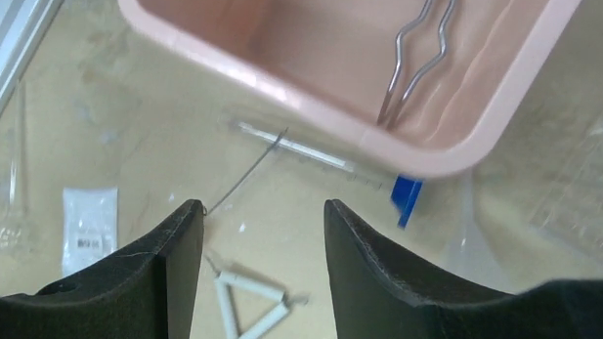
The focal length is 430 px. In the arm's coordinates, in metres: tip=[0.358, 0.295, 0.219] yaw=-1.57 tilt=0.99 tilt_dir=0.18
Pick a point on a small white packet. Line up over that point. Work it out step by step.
Small white packet: pixel (88, 203)
Spot straight below the gripper: (330, 201)
Gap right in the picture ≈ -0.231 m
Gap up in the picture ≈ -0.003 m
Picture right, in the arm's axes = (cos(yaw), sin(yaw)) = (cos(-1.57), sin(-1.57)) = (0.001, -1.000)
Picture up, in the arm's axes = (-sin(yaw), cos(yaw)) = (1.000, 0.001)
Move = gap right × picture right + gap up × picture up = -0.231 × (0.001, -1.000) + (-0.003) × (1.000, 0.001) = (-0.003, 0.231) m
Goal = tip + move = (0.358, 0.295) + (-0.003, 0.231) = (0.355, 0.526) m
Length of the move = √((-0.003)² + 0.231²) = 0.231 m
Lined up already (within 0.02 m)? 0.231 ≥ 0.02, so no
